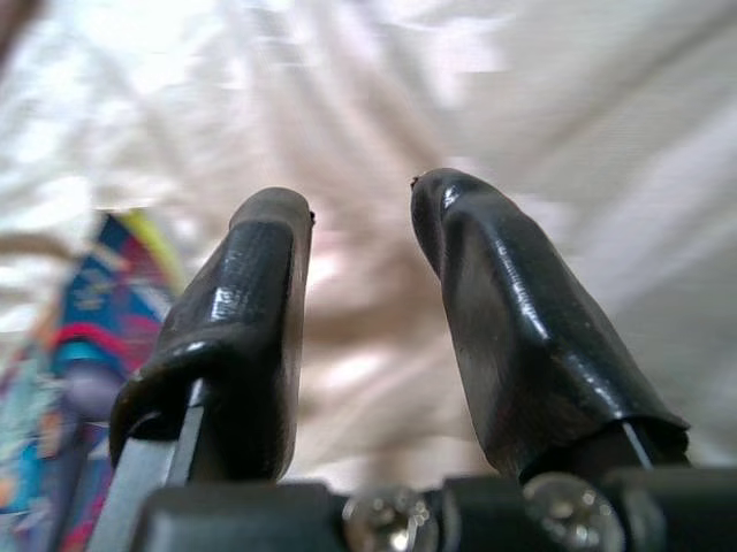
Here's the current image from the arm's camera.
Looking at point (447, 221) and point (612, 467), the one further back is point (447, 221).
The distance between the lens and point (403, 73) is 15.6 cm.
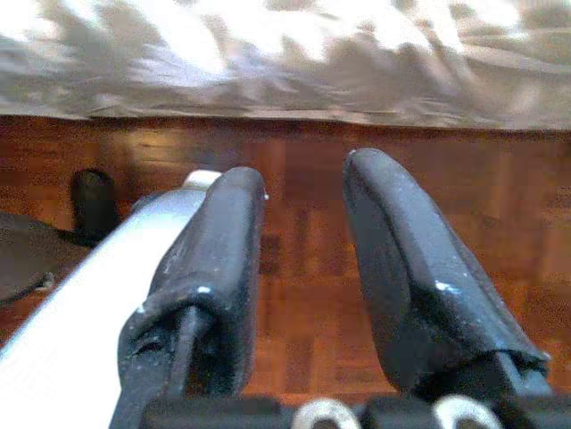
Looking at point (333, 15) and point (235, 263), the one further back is point (333, 15).
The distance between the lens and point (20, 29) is 23.7 cm.
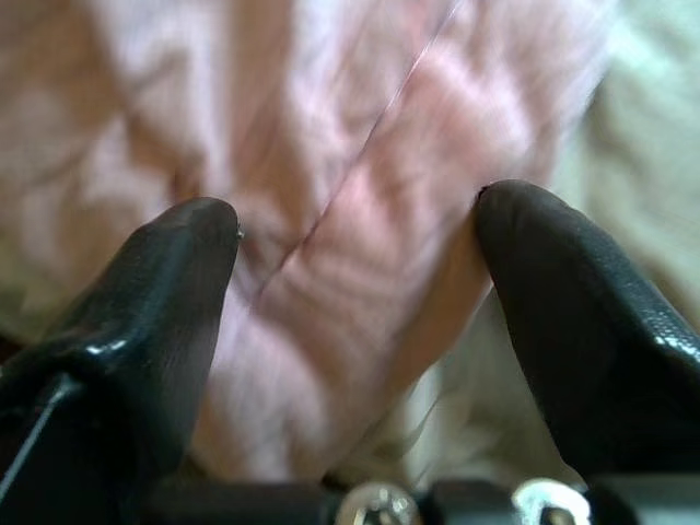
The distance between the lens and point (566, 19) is 11.2 cm.
